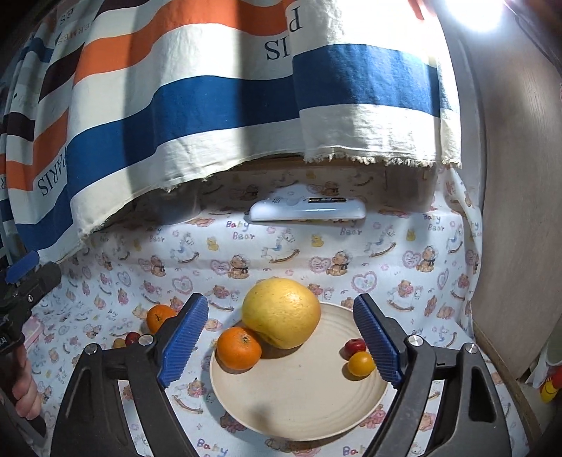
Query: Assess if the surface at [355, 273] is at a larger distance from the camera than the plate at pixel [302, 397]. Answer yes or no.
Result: yes
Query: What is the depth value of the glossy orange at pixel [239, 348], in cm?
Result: 19.9 cm
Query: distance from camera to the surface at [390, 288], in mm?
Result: 264 mm
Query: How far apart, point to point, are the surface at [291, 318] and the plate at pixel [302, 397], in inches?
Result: 3.4 in
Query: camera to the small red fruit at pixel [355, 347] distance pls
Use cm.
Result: 20.8 cm
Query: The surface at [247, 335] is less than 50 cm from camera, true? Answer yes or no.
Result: yes
